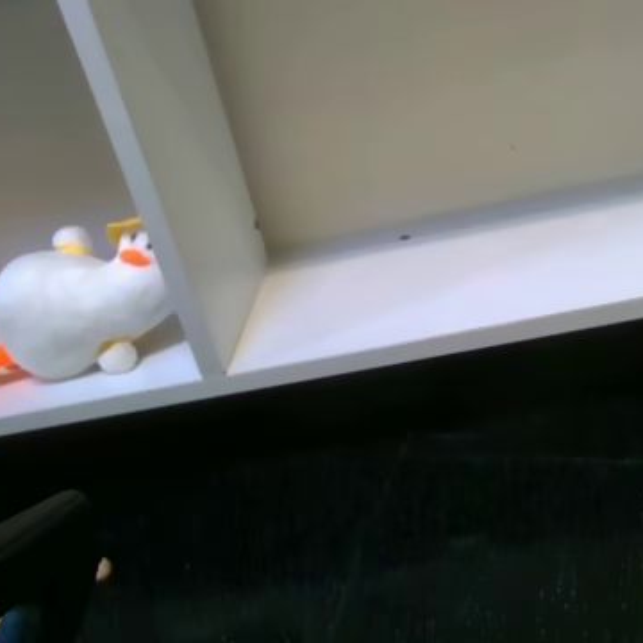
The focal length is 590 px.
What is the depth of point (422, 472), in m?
0.35
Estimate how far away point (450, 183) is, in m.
0.47
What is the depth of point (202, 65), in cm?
39.2
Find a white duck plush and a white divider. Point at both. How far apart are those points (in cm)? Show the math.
White duck plush: at (75, 304), depth ~ 33.3 cm
White divider: at (138, 38), depth ~ 28.8 cm
Gap in the image plane ~ 14.1 cm
Depth gap = 33.3 - 28.8 = 4.5 cm
Straight-line distance = sqrt(gap in the image plane**2 + depth gap**2) = sqrt(14.1**2 + 4.5**2) = 14.8 cm
